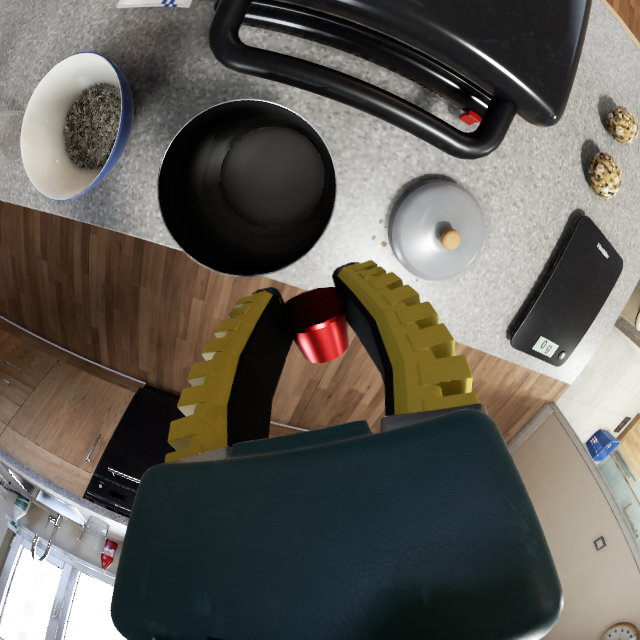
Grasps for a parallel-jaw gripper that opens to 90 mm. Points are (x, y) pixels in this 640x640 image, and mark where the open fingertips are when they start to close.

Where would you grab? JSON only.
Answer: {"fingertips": [[594, 145], [606, 202]]}

